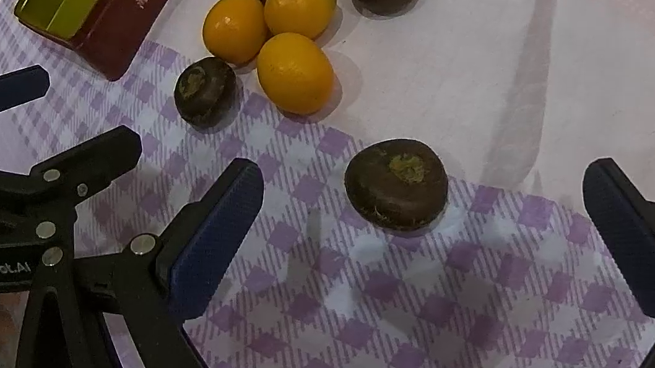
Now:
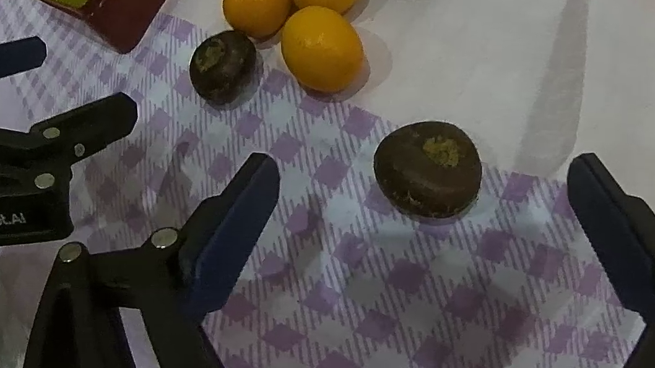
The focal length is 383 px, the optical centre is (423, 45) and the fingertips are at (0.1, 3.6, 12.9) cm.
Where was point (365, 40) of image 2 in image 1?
[336, 63]
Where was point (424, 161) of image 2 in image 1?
[389, 179]
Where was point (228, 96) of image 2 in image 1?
[211, 121]
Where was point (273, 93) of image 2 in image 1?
[253, 116]
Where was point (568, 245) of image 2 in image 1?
[533, 254]
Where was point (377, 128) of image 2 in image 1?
[350, 147]
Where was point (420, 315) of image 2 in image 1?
[396, 322]
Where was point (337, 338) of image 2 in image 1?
[319, 345]
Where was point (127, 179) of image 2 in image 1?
[120, 200]
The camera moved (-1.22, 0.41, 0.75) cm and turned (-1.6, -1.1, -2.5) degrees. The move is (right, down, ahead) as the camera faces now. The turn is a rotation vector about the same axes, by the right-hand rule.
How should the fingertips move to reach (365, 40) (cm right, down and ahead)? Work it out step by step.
Match in image 1: (336, 63)
Lens distortion: small
Without the rotation = (336, 63) rotated by (1.6, 1.1, 2.5) degrees = (343, 49)
Shift in x = 343 - 365 = -22 px
Pixels from centre = 343 - 423 = -80 px
Depth = (focal length · move right - pixels from centre · move ahead) / shift = (383 · (-1.22) - (-80) · 0.75) / (-22) = (-467.26 - (-60)) / (-22) = -407.26 / (-22) = 18.5 cm
Right of the camera = (x - centre x) · depth / focal length = (365 - 423) · 18.5 / 383 = -2.8 cm
Down from the camera = (y - centre y) · depth / focal length = (40 - 45) · 18.5 / 383 = -0.2 cm
From the fingertips = (right, down, depth) - fingertips = (-2.8, -0.2, 18.5) - (0.1, 3.6, 12.9) = (-2.9, -3.8, 5.6) cm
Is that point where the fingertips would close? no
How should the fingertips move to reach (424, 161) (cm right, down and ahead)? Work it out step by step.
Match in image 1: (389, 179)
Lens distortion: small
Without the rotation = (389, 179) rotated by (1.6, 1.1, 2.5) degrees = (391, 165)
Shift in x = 391 - 424 = -33 px
Pixels from centre = 391 - 423 = -32 px
Depth = (focal length · move right - pixels from centre · move ahead) / shift = (383 · (-1.22) - (-32) · 0.75) / (-33) = (-467.26 - (-24)) / (-33) = -443.26 / (-33) = 13.4 cm
Right of the camera = (x - centre x) · depth / focal length = (424 - 423) · 13.4 / 383 = 0.0 cm
Down from the camera = (y - centre y) · depth / focal length = (161 - 45) · 13.4 / 383 = 4.1 cm
From the fingertips = (right, down, depth) - fingertips = (0.0, 4.1, 13.4) - (0.1, 3.6, 12.9) = (-0.1, 0.5, 0.5) cm
Is that point where the fingertips would close? yes
